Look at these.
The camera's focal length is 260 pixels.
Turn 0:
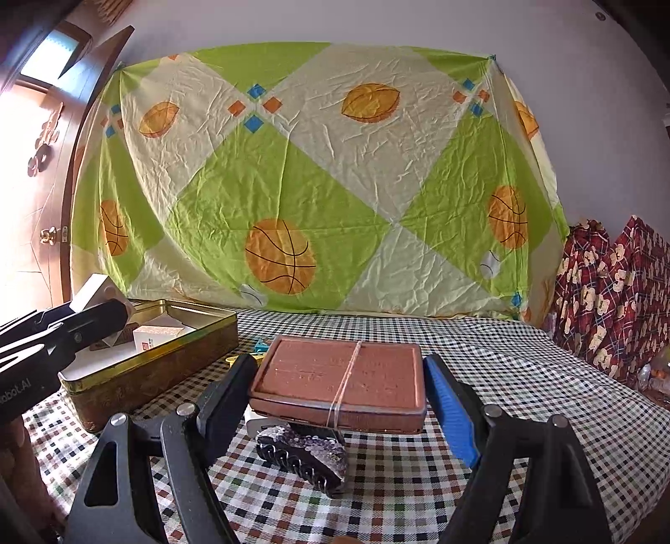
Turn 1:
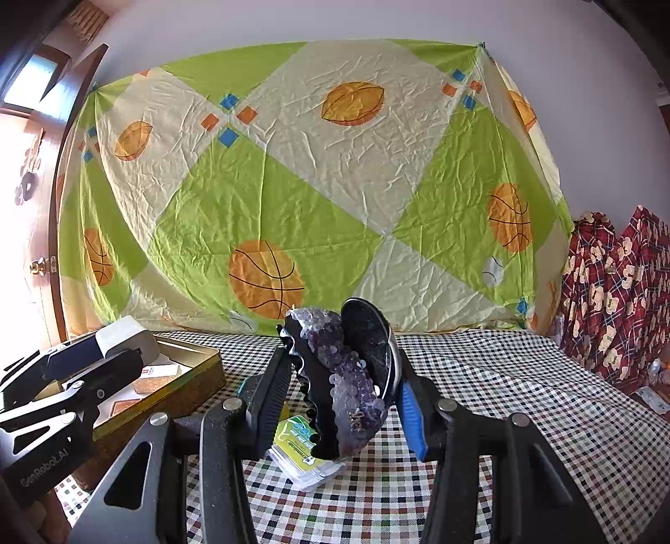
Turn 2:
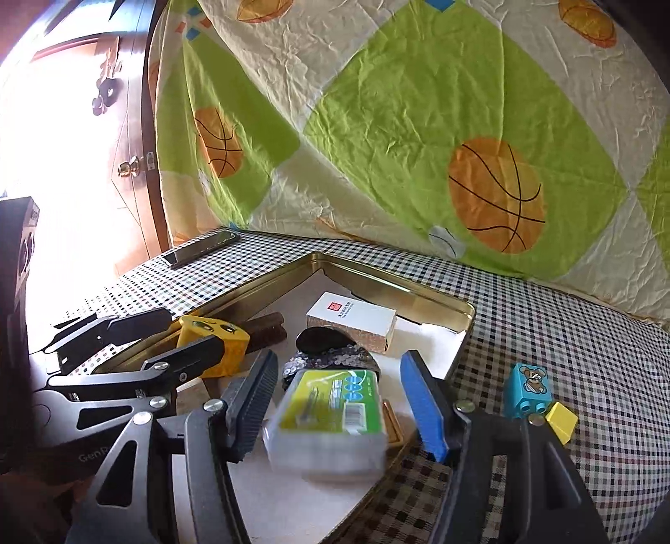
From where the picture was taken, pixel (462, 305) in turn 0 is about 55.4 cm away.
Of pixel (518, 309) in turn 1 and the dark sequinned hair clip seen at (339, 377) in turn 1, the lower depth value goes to the dark sequinned hair clip seen at (339, 377) in turn 1.
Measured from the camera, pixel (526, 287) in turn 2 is 33.5 cm away.
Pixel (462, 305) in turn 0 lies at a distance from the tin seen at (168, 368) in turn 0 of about 58.0 cm.
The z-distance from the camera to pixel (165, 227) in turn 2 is 62.0 cm.
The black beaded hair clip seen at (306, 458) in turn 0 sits 13.8 cm from the camera.
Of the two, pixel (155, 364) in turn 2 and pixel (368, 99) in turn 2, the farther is pixel (368, 99) in turn 2.
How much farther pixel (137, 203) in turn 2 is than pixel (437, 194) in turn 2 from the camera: 26.6 cm.
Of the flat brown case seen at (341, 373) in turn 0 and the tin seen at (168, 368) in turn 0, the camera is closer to the flat brown case.
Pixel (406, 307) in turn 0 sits 55.9 cm from the camera.
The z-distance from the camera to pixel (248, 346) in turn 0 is 38.1 cm.
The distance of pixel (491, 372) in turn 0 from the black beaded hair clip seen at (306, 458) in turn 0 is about 29.4 cm.
